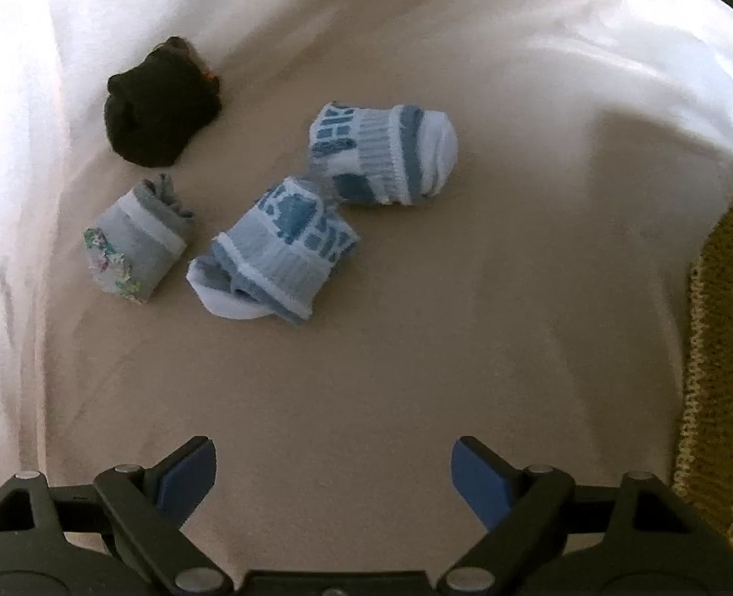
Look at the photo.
Q1. Does the spot at pixel (253, 282) sit beyond the 10 centimeters mark from the camera? Return a boolean.
A1. true

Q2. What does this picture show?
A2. A robot gripper is positioned over a pale cloth surface with several rolled-up socks on it and a mustard-coloured woven item at the right edge.

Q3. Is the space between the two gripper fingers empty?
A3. Yes, it is empty.

Q4. How far away does the blue patterned sock located at (278, 257) sit from the point where this was shot?
A4. 19.6 centimeters

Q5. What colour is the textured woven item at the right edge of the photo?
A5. It is a mustard yellow-brown colour.

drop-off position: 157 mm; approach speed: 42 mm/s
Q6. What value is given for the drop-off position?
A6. The drop-off position is 157 mm.

